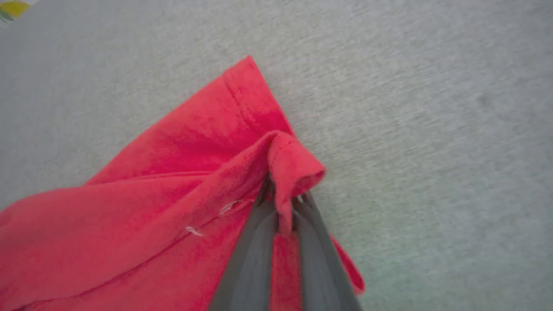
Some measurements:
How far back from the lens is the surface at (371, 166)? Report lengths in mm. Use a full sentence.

The distance between the lens and the surface at (371, 166) is 101 millimetres.

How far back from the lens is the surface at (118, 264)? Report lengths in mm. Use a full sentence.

The distance between the lens and the surface at (118, 264) is 114 millimetres.

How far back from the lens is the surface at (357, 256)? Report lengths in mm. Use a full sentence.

The distance between the lens and the surface at (357, 256) is 98 millimetres.

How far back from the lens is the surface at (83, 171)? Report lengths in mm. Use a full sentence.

The distance between the lens and the surface at (83, 171) is 139 millimetres.

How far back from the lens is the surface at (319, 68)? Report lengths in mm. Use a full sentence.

The distance between the lens and the surface at (319, 68) is 113 millimetres.

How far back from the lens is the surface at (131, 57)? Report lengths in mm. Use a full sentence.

The distance between the lens and the surface at (131, 57) is 148 millimetres.

